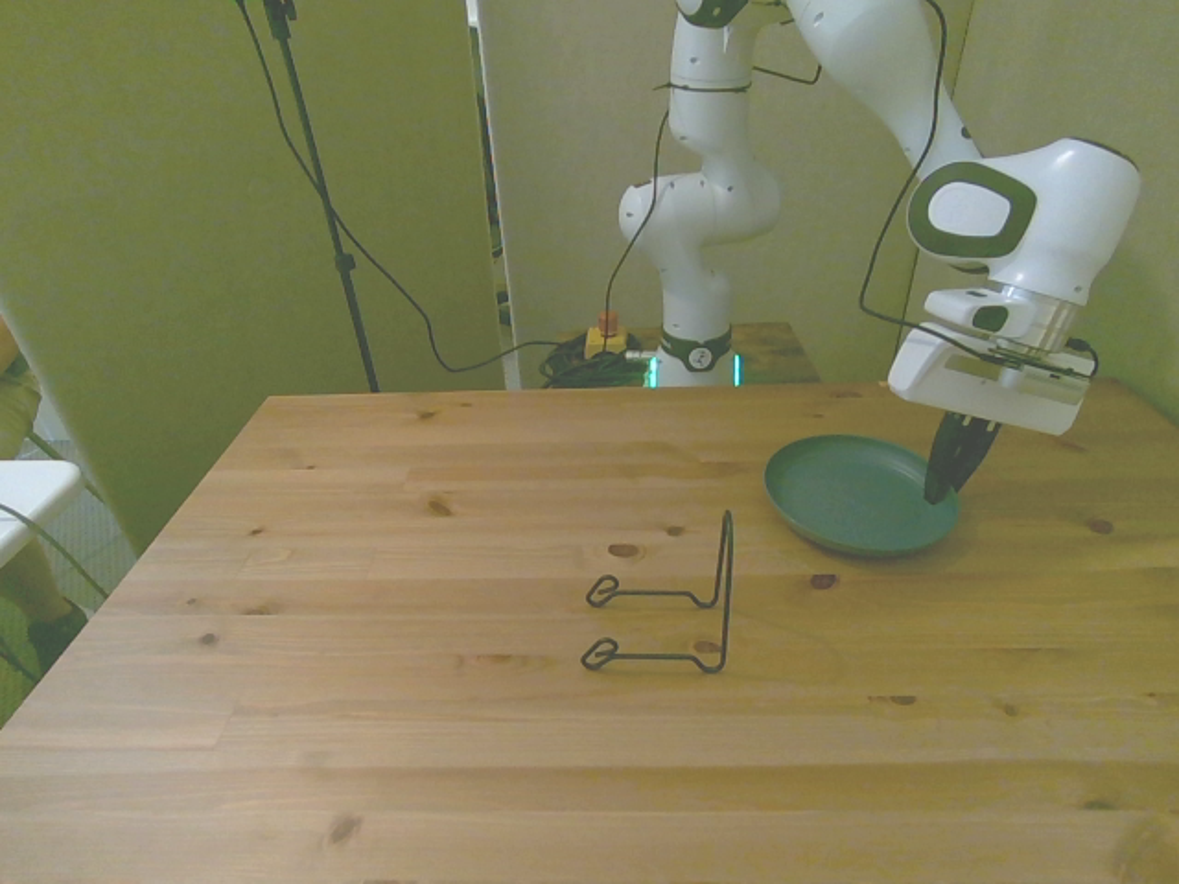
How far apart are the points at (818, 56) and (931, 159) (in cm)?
16.5
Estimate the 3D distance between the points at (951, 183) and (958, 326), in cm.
13.4
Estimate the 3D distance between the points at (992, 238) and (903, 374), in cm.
13.9
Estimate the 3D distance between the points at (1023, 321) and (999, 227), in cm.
8.6
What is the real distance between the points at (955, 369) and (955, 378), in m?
0.009
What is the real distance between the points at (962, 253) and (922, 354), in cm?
10.3
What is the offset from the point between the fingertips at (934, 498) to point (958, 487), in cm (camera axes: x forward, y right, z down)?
-1.5, 1.7, -1.2
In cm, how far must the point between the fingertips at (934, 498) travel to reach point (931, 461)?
4.1
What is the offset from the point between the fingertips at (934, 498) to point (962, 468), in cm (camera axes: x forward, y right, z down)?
-2.3, 1.7, -3.2
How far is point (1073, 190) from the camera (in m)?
0.609
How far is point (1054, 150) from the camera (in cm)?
62.4
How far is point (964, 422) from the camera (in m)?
0.702
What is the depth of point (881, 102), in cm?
76.1
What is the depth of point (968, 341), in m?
0.650
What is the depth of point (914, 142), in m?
0.776
